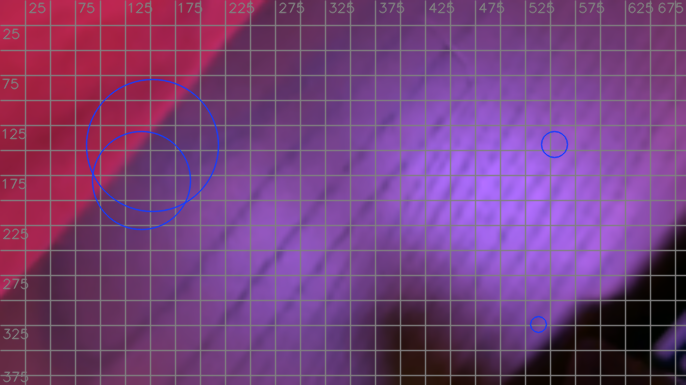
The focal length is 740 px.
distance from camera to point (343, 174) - 26.9 cm
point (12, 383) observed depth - 27.8 cm
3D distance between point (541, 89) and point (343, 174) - 7.3 cm
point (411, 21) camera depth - 25.0 cm
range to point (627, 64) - 27.3 cm
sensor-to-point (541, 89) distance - 27.0 cm
